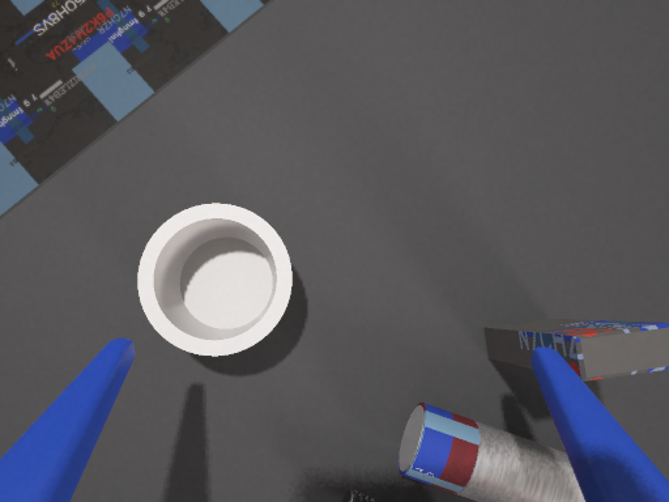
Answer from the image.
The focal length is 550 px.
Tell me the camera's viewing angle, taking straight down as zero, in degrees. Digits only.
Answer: 7
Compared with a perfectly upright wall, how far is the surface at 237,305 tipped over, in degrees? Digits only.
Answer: 90
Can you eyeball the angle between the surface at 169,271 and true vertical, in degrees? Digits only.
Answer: 6
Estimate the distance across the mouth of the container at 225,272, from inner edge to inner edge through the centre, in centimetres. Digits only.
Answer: 3.2
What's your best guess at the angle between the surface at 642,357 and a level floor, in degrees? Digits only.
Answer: 0
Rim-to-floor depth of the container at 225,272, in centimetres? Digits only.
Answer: 2.3
